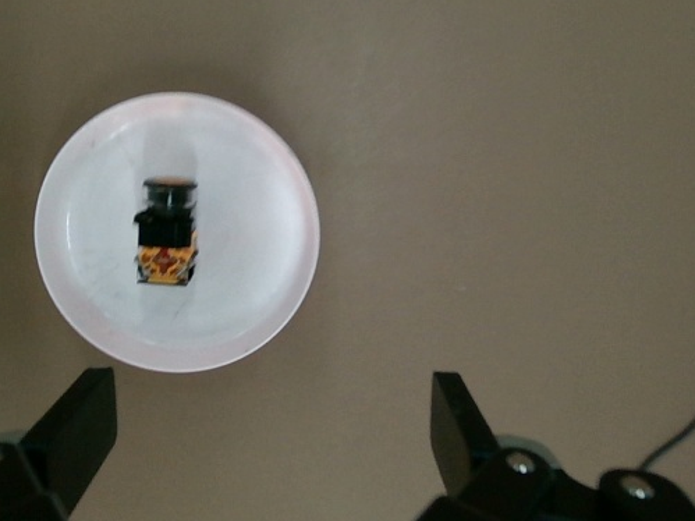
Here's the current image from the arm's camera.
<question>In the wrist camera image, what side-to-side and up-down translation aligns the tool tip with the switch at (167, 231)?</question>
<answer>3.1 inches left; 0.5 inches up</answer>
<question>Distance, please: fingertips to the plate at (248, 279).</question>
<answer>8.1 inches</answer>
<question>How far forward of the tool tip is the switch at (167, 231), along the tool axis?</question>
<answer>7.1 inches</answer>
